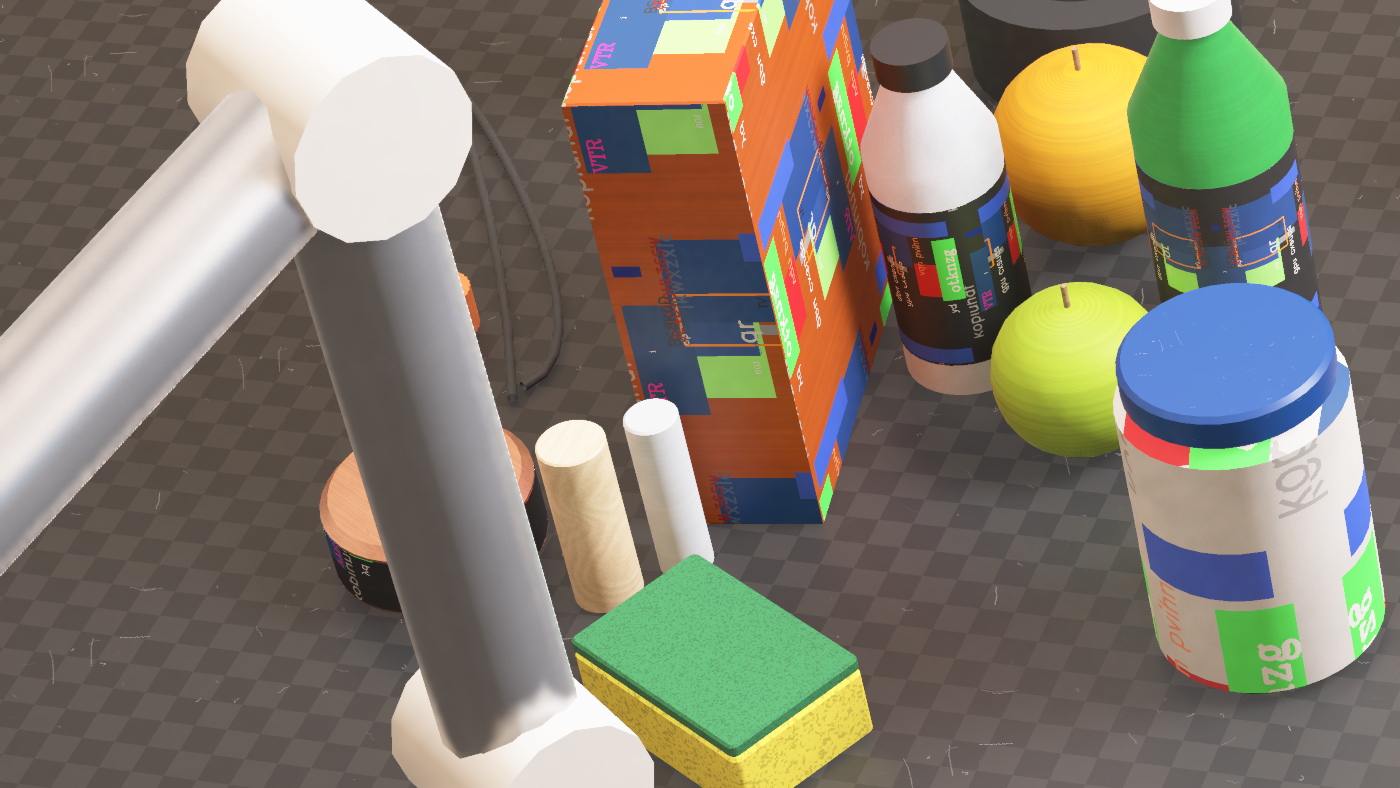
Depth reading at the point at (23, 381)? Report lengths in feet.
About 5.7 feet from the camera.

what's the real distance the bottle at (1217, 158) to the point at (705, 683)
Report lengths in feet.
It's about 0.9 feet.

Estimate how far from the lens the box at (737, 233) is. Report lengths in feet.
I'd say 7.1 feet.

